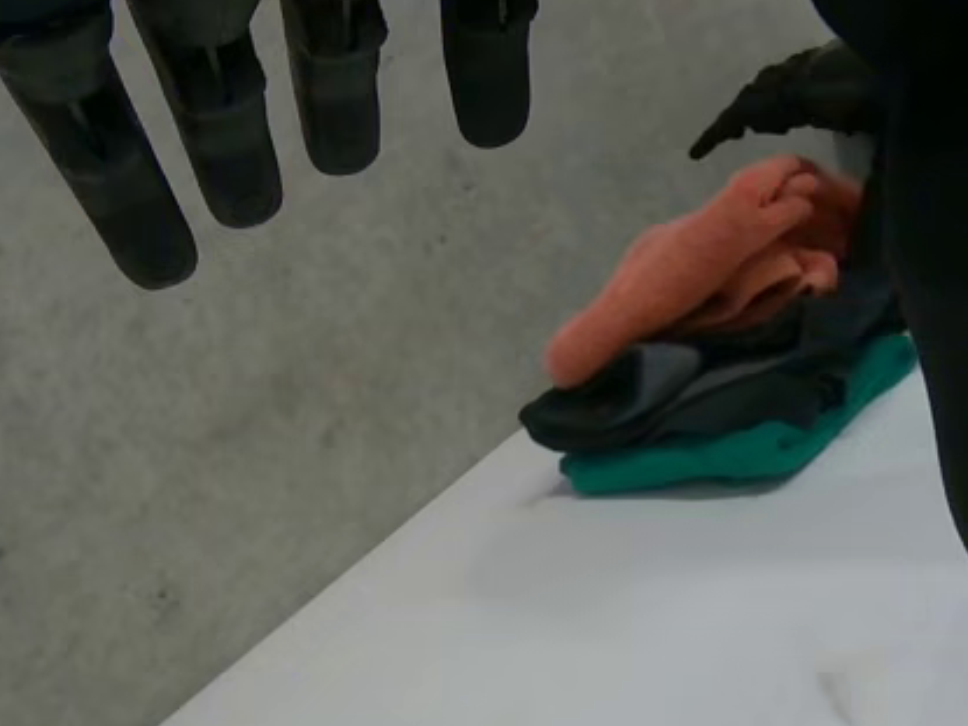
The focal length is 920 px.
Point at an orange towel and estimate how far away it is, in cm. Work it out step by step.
Position in the image: (714, 269)
Opposite edges: (675, 221), (728, 330)
Apparent size = sqrt((728 - 675)**2 + (330 - 221)**2) = 121 px
Real size ~ 7.7 cm
Distance from the camera = focal length * real size / apparent size = 920 * 7.7 / 121 = 58.5 cm
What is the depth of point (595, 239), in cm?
109.7
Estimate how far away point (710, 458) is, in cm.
56.4
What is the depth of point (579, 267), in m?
1.071
